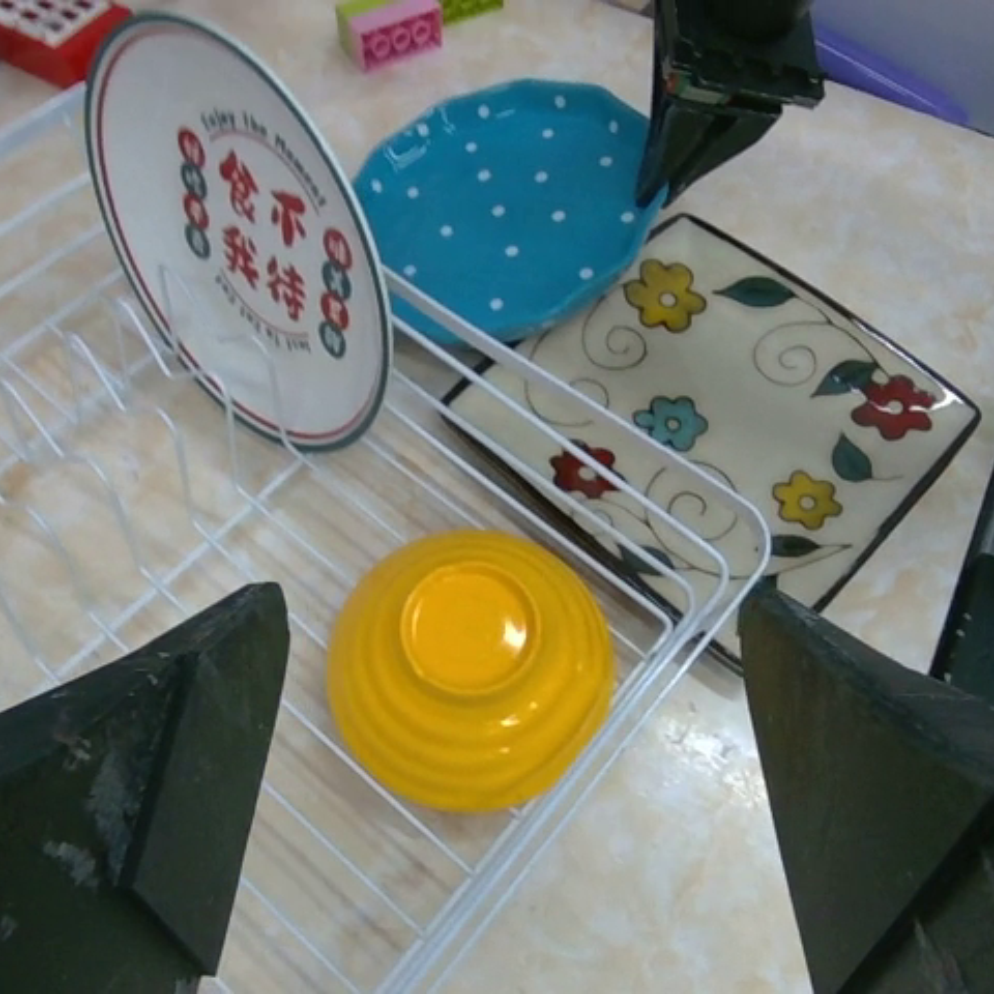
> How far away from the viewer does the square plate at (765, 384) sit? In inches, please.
19.5 inches
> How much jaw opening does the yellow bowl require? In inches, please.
4.7 inches
